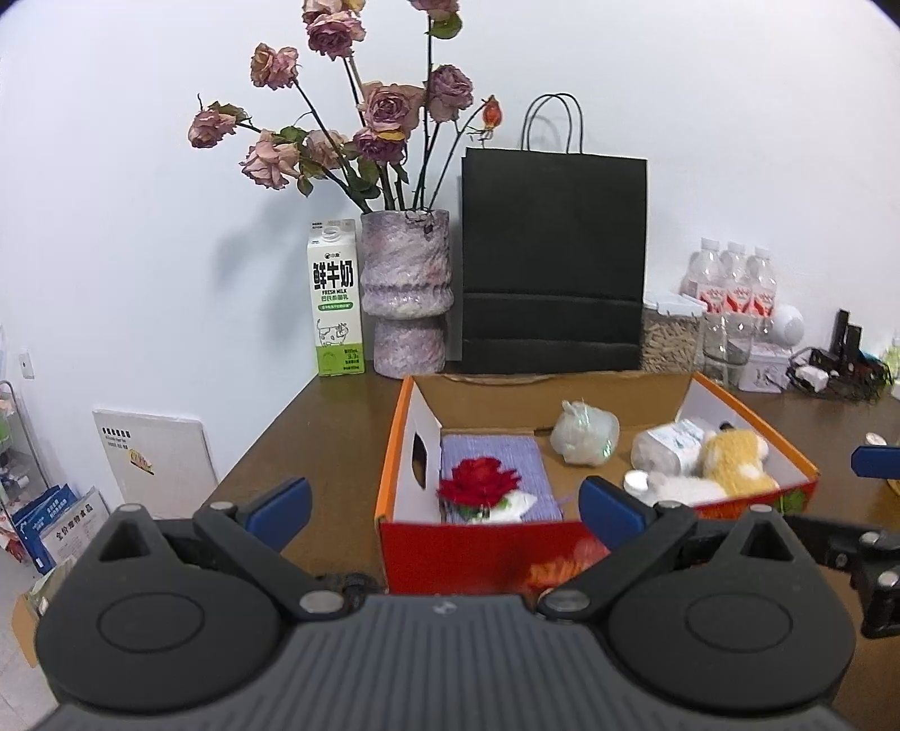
Q1. Sweeping your eyes across this photo in one direction, from which side, right or left, should you start so that the red rose seen at (478, 484) is seen before the white packet seen at (667, 445)?
[A] left
[B] right
A1. A

Q2. From the camera's viewpoint, would 'go right of the red rose seen at (478, 484)' be a good hint for finding the yellow-and-white plush toy?
[A] yes
[B] no
A2. A

Q3. Moving the yellow-and-white plush toy away from the photo's centre by pushing: which side is the pusher on, right or left?
[A] right
[B] left
A3. B

